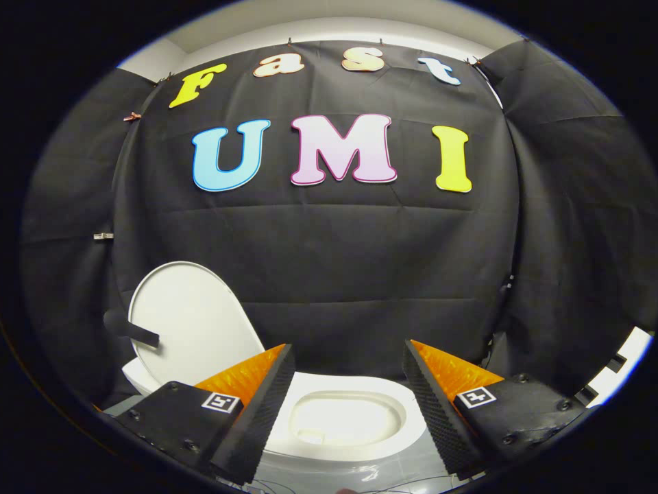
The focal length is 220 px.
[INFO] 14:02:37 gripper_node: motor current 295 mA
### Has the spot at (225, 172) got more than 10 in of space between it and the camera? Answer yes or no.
yes

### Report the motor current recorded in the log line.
The logged motor current is 295 mA.

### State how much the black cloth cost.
The photo can't tell me that.

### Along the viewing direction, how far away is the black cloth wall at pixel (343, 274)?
29.3 in, roughly.

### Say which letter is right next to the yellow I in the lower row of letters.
The purple M is next to the yellow I.

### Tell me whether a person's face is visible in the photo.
No, no face is visible.

